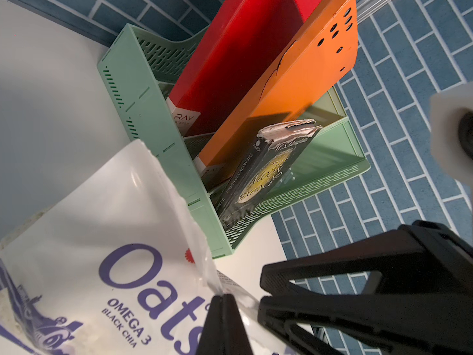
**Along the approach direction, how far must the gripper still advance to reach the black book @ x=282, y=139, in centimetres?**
About 17.5 centimetres along the axis.

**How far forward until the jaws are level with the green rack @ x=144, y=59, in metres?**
Still 0.259 metres.

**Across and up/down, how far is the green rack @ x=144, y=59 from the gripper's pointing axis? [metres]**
Shift 0.104 metres left and 0.084 metres up.

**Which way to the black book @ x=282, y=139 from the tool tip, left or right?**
From what I can see, right.

